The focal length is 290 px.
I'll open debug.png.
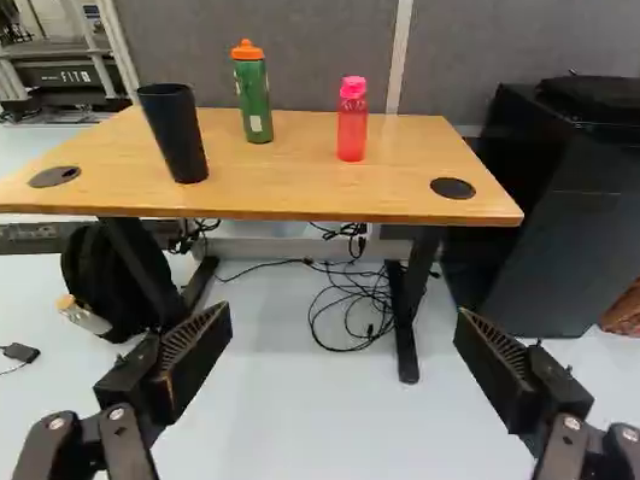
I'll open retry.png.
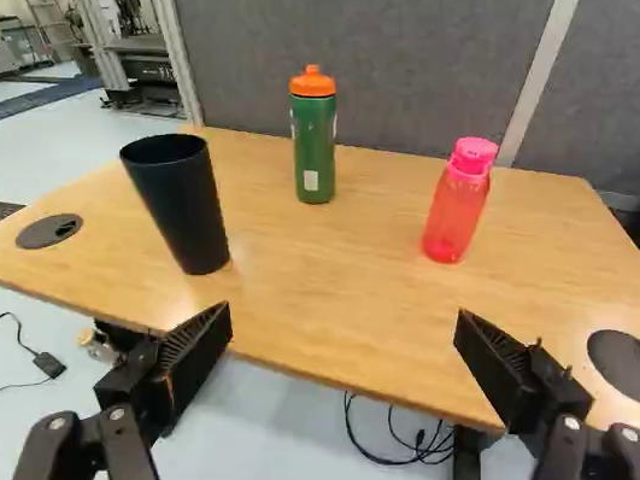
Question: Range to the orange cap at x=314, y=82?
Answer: 17.0 inches.

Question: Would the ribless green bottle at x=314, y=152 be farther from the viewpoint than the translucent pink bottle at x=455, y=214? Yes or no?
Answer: Yes.

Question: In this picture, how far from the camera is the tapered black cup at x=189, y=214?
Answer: 14.0 inches.

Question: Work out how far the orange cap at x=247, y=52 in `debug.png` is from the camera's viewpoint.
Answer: 25.9 inches.

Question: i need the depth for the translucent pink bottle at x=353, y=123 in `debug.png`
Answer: 25.0 inches.

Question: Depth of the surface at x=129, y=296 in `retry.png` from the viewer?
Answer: 15.5 inches.

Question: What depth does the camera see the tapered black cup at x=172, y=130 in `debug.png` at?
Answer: 21.6 inches.

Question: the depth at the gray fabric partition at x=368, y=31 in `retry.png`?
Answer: 24.9 inches.

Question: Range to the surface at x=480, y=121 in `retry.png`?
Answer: 26.1 inches.

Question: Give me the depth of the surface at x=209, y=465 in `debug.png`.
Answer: 31.7 inches.

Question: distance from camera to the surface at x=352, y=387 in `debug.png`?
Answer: 37.5 inches.

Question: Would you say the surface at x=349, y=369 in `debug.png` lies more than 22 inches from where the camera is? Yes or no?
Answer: Yes.

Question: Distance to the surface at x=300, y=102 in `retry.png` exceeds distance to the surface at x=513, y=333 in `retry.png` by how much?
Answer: 4.4 inches.

